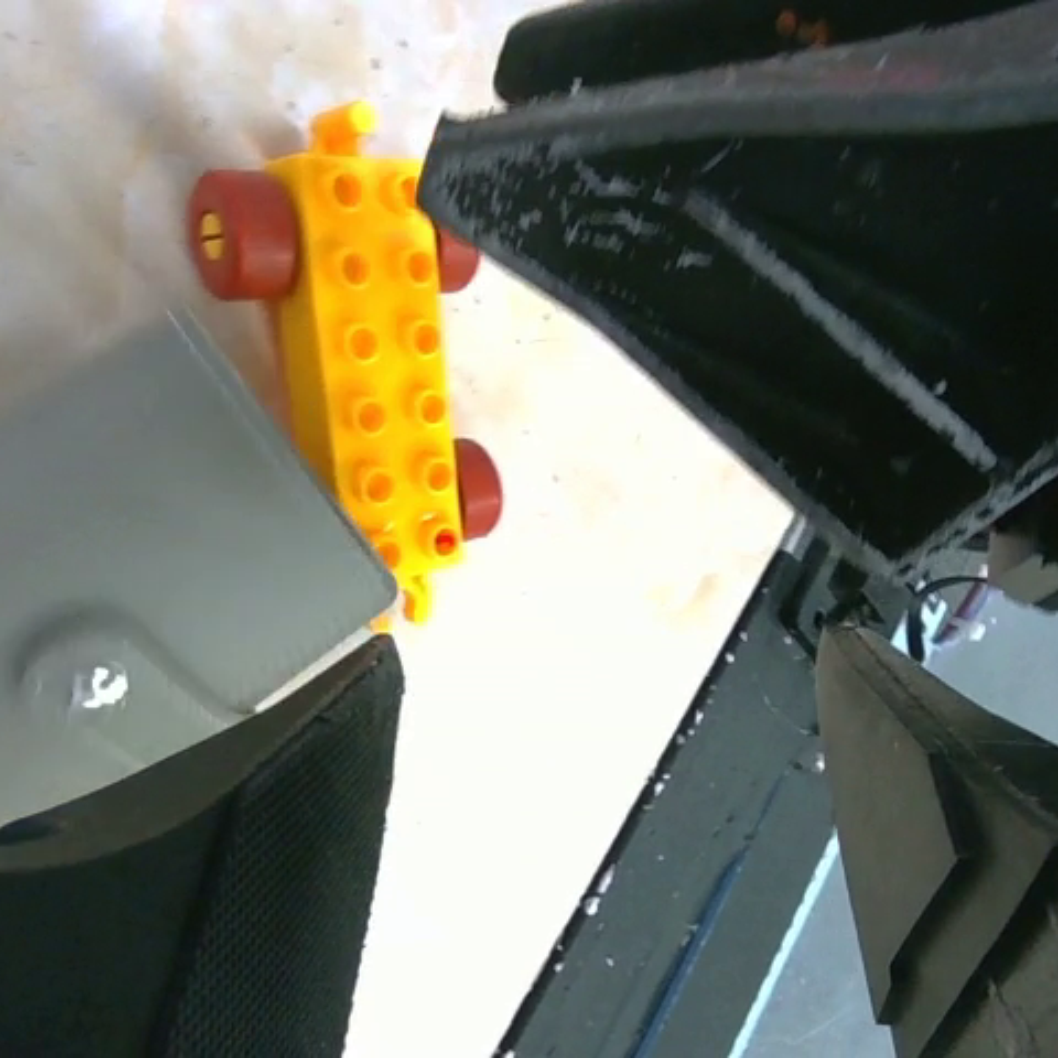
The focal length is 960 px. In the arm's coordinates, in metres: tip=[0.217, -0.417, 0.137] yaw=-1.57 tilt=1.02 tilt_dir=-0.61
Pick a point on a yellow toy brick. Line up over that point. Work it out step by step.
Yellow toy brick: at (314, 236)
Spot straight below the gripper: (353, 584)
Offset right in the picture ≈ -0.008 m
Offset up in the picture ≈ 0.075 m
Picture right, in the arm's axes = (cos(yaw), sin(yaw)) = (cos(-1.57), sin(-1.57)) = (0.001, -1.000)
Picture up, in the arm's axes = (-sin(yaw), cos(yaw)) = (1.000, 0.001)
Move = offset right * picture right + offset up * picture up = -0.008 * (0.001, -1.000) + 0.075 * (1.000, 0.001) = (0.075, 0.008) m
Goal = tip + move = (0.217, -0.417) + (0.075, 0.008) = (0.292, -0.409) m
Distance to move = sqrt(0.075^2 + 0.008^2) = 0.075 m
Lined up already (within 0.02 m)? 0.075 >= 0.02, so no
